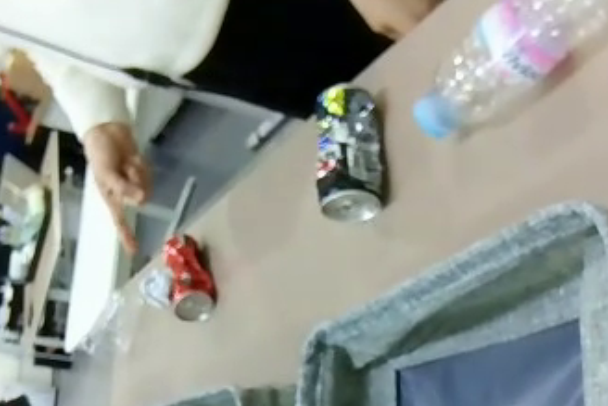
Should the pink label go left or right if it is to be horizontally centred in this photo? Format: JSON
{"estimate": "left"}
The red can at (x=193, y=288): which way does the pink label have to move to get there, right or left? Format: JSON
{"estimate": "left"}
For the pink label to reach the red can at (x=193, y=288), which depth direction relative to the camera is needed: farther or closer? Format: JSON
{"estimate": "farther"}
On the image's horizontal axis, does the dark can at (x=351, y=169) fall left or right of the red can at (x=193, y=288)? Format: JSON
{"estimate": "right"}
